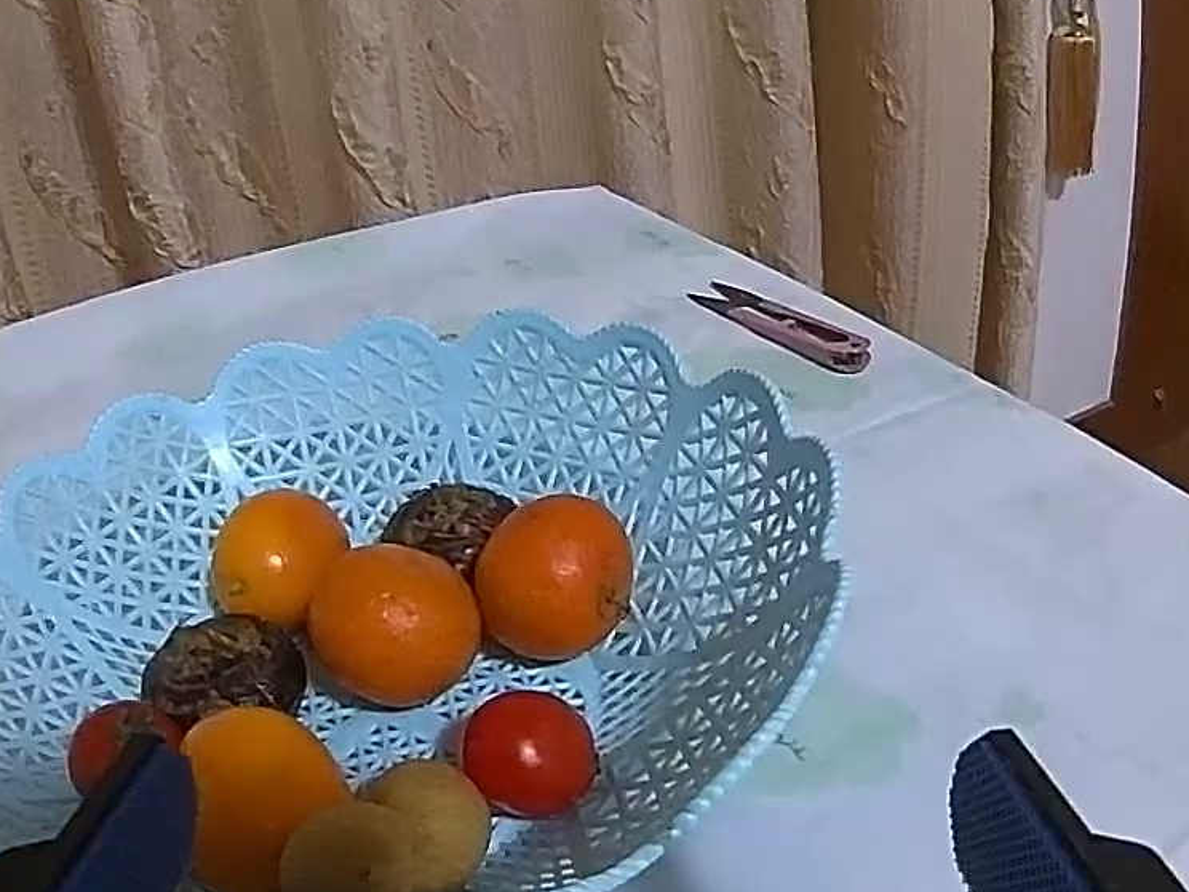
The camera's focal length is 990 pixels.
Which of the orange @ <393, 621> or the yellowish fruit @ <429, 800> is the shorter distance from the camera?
The yellowish fruit is closest.
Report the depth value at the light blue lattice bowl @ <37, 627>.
Estimated at 22.6 centimeters.
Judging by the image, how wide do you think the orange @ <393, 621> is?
I'd put it at 3.8 centimeters.
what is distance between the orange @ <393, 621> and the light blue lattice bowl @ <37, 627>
My estimate is 10.0 centimeters.
